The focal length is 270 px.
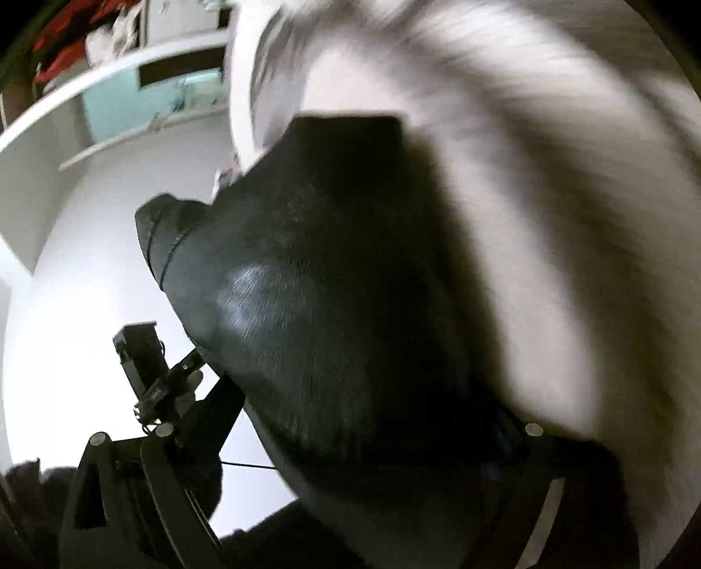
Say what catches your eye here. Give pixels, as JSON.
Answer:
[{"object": "blurred blanket", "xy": [547, 174]}, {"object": "jacket", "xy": [329, 285]}]

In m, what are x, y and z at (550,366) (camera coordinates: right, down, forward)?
(0.081, 0.025, 0.081)

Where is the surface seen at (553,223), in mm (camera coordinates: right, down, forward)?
(71, -26, 69)

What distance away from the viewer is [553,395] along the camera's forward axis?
8.1 cm

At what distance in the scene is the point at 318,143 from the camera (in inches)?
3.69

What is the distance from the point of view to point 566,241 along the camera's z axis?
0.217ft

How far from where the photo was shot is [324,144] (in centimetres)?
9.4

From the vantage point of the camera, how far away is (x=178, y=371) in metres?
0.354

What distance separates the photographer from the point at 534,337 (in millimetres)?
86

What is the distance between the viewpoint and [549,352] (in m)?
0.080

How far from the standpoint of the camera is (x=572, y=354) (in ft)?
0.234
